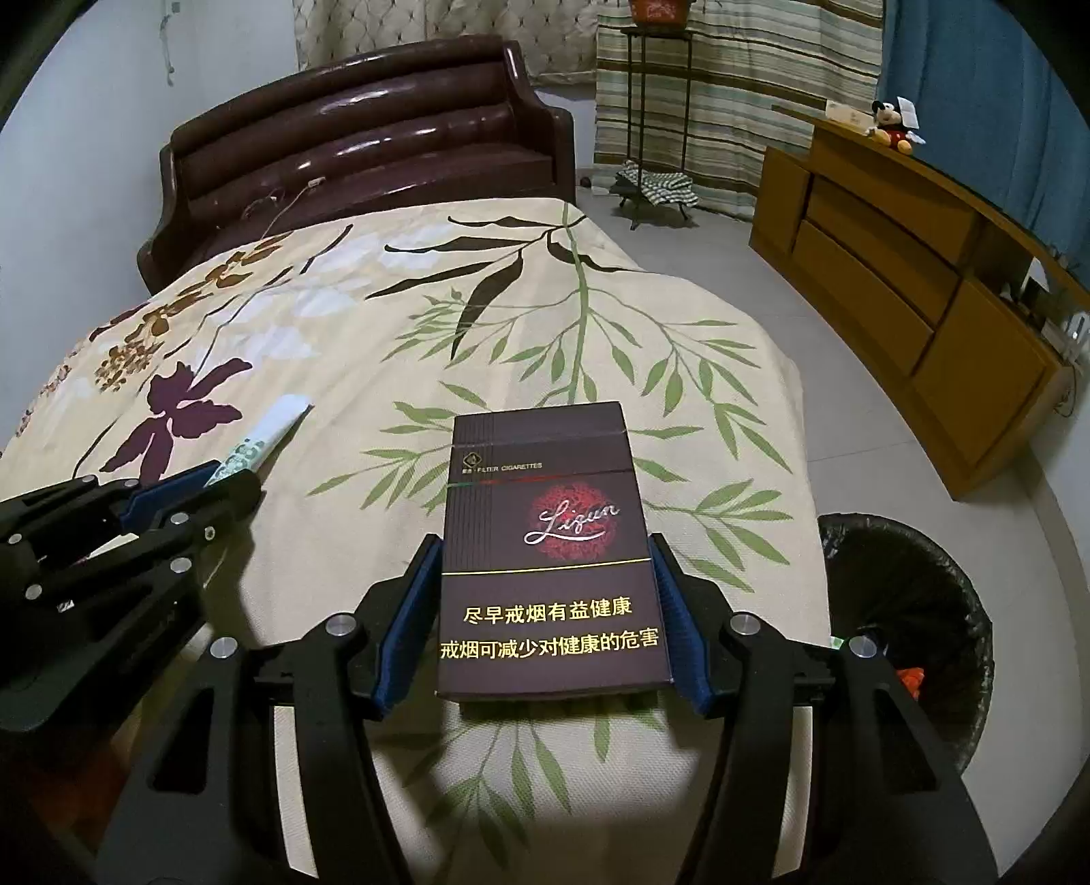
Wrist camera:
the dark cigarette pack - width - 52 mm
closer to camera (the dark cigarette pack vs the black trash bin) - the dark cigarette pack
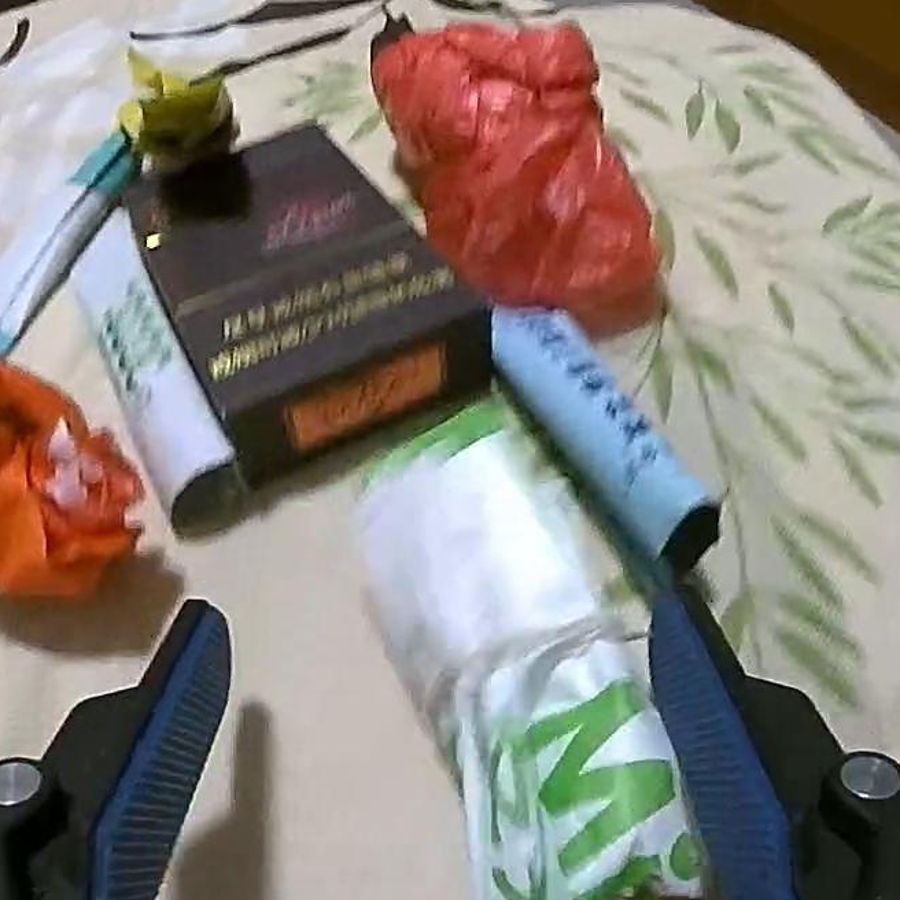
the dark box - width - 53 mm
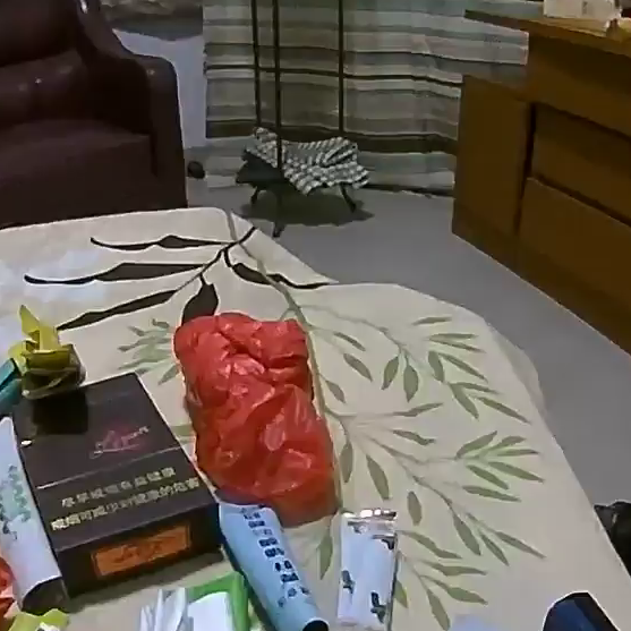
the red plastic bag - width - 46 mm
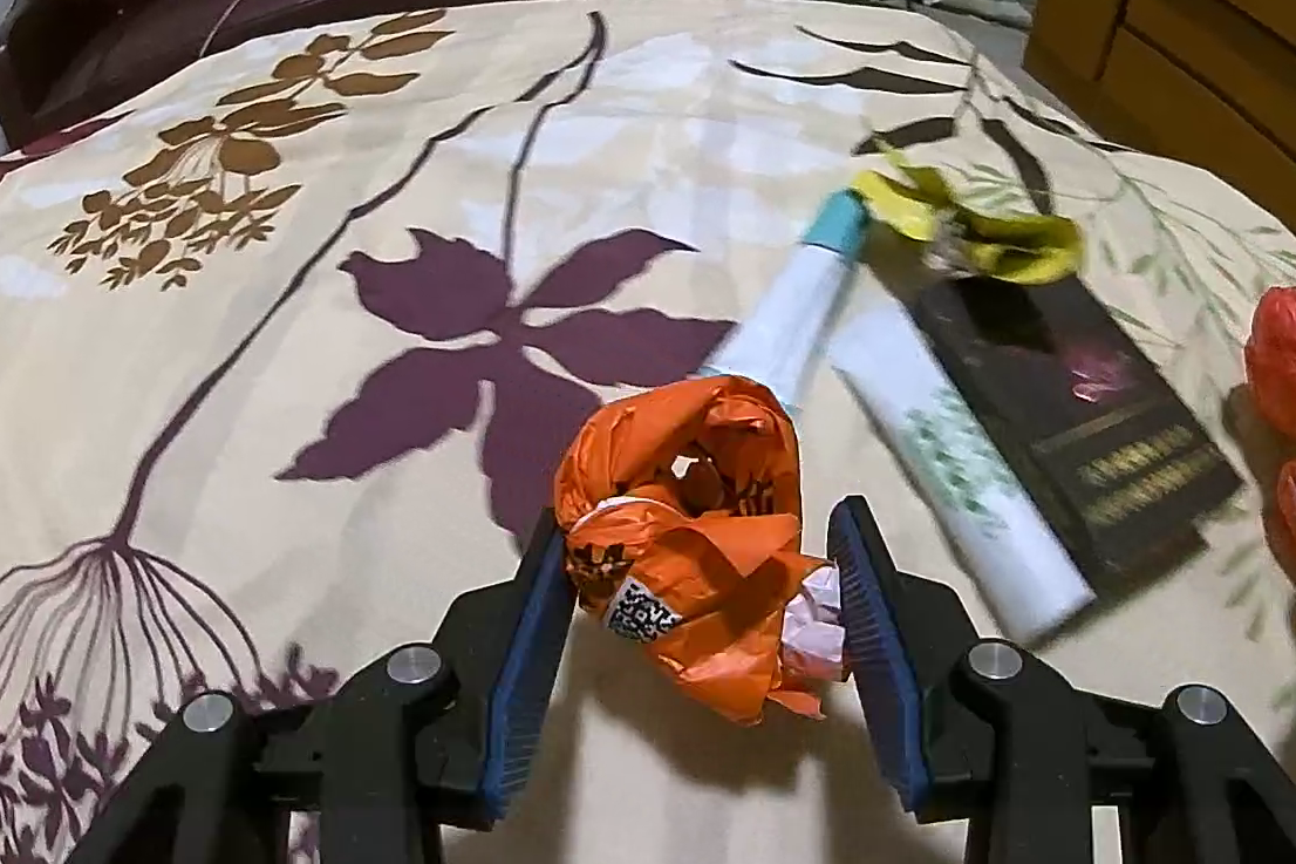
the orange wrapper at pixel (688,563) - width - 34 mm
